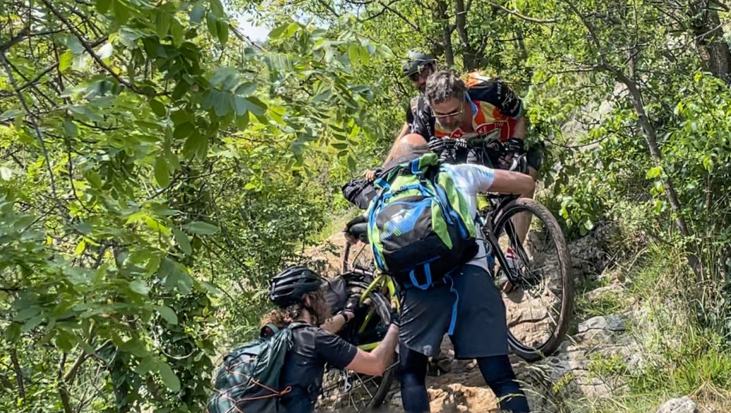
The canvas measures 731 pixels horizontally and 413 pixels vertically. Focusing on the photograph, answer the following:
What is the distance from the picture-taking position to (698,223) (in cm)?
442

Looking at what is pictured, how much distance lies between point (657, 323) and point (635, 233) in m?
1.48

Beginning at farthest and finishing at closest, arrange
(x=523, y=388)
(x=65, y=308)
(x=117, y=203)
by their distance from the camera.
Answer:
1. (x=523, y=388)
2. (x=117, y=203)
3. (x=65, y=308)

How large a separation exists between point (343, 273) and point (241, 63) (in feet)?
9.12

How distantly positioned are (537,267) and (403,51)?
11.0 feet

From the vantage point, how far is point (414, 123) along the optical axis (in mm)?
5689

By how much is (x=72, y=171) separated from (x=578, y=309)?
3.59 meters

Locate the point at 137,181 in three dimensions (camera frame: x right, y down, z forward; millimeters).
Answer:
(-1222, -134, 3888)

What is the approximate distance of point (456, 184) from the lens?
3.90m

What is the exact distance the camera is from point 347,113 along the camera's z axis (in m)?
3.29

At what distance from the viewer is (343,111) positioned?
128 inches

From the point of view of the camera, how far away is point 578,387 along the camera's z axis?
4.26 m

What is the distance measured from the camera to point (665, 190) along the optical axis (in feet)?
14.7

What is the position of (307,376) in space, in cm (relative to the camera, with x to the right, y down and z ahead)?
(-31, 92, 393)

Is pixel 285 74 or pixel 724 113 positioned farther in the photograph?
pixel 724 113

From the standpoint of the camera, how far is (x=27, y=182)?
432 centimetres

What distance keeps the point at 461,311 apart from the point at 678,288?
1560mm

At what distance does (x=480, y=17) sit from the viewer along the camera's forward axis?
287 inches

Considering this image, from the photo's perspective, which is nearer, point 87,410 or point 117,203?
point 117,203

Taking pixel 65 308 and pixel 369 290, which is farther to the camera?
pixel 369 290

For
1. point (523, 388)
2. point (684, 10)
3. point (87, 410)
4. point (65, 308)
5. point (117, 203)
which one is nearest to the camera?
point (65, 308)

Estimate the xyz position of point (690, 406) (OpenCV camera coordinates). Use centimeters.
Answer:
(155, 96, 346)

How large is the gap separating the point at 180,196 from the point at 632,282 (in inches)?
145
